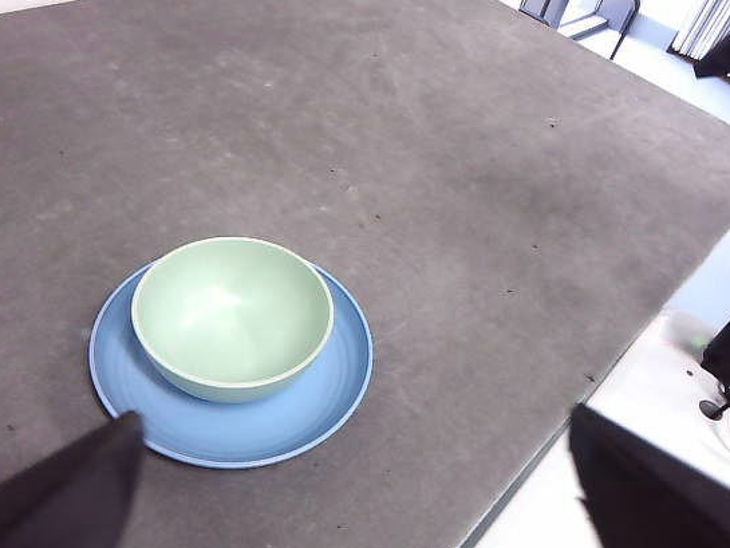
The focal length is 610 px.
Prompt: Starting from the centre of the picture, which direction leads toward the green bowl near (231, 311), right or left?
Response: Left

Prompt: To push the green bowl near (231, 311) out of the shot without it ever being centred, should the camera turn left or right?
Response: Right

